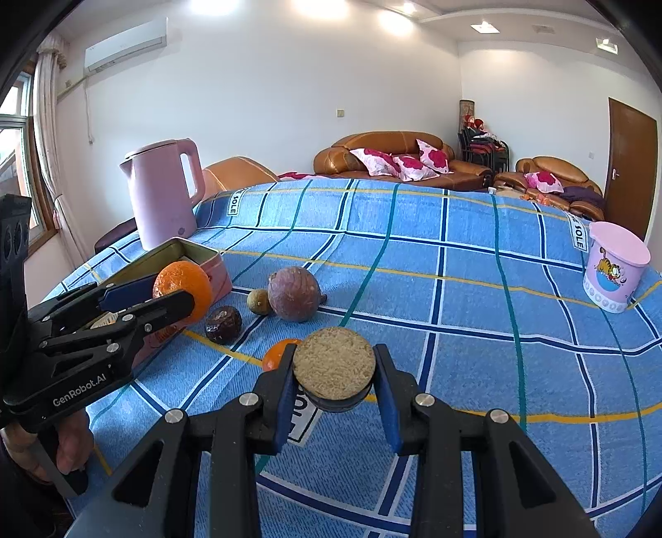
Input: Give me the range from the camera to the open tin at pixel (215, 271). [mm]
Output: Roughly 256 millimetres.
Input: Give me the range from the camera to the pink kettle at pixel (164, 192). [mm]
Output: Roughly 391 millimetres.
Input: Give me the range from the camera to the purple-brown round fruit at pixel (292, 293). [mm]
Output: Roughly 205 millimetres.
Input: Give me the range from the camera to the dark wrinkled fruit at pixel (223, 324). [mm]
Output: Roughly 204 millimetres.
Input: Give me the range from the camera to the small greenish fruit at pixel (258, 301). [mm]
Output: Roughly 229 millimetres.
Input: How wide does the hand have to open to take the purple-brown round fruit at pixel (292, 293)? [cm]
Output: Roughly 4.5 centimetres.
